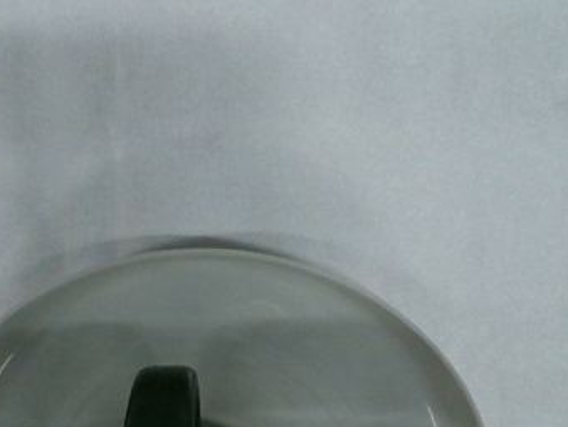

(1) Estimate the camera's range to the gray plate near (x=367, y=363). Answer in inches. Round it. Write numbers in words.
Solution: Eight inches
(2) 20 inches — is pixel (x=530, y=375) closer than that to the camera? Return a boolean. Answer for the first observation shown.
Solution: True
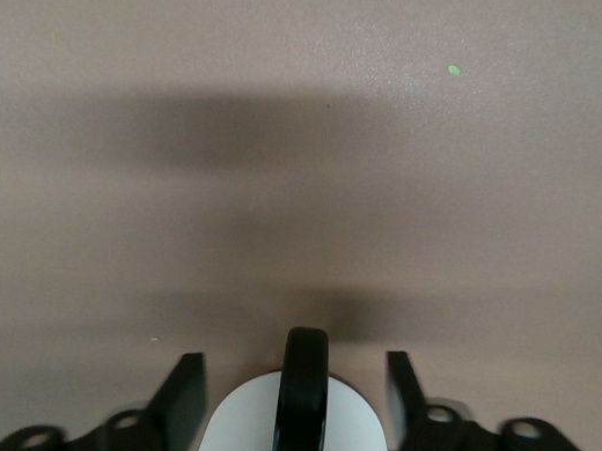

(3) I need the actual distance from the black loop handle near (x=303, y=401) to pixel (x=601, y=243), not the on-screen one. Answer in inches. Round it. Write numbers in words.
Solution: Six inches
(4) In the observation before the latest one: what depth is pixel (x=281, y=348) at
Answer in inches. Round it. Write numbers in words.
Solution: Eight inches
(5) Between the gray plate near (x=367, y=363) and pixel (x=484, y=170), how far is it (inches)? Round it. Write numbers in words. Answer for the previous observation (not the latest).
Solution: Three inches
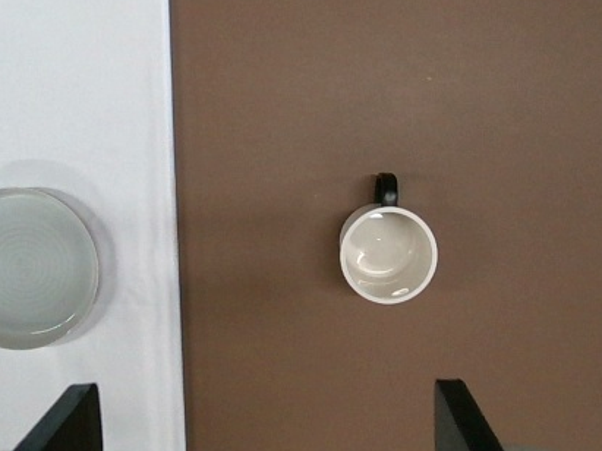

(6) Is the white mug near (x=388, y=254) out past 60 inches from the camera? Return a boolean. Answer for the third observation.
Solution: False
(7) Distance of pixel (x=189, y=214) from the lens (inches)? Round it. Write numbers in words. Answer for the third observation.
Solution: Twenty-five inches
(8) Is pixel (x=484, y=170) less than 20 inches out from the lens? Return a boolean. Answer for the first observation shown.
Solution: True
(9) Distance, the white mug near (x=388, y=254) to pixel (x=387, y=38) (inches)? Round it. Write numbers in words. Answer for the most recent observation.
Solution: Nine inches
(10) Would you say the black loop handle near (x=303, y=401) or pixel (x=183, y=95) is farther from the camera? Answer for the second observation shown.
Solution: Pixel (x=183, y=95)
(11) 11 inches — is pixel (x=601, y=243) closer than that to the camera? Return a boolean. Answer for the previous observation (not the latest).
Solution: True
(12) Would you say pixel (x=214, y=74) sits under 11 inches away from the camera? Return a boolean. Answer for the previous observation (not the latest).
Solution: True
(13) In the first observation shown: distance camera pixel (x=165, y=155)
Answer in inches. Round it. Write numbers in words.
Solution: Seven inches
